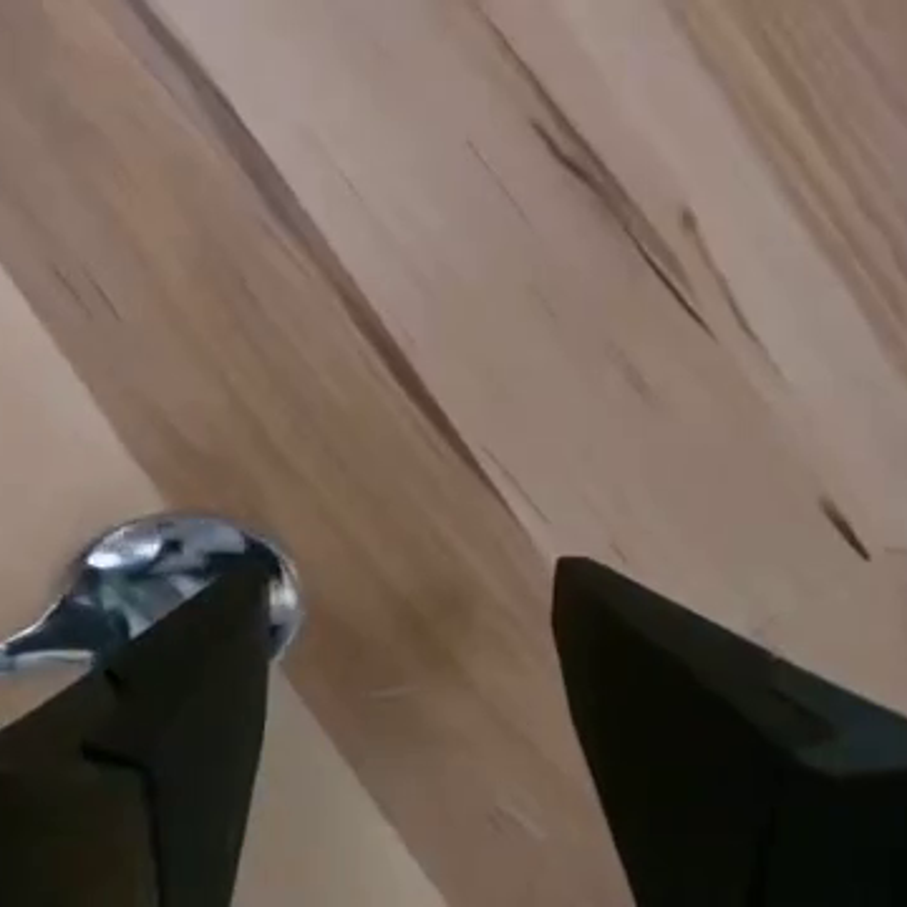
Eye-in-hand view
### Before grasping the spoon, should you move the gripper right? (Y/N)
N.

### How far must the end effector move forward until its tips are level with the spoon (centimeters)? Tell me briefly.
Close to 2.1 cm.

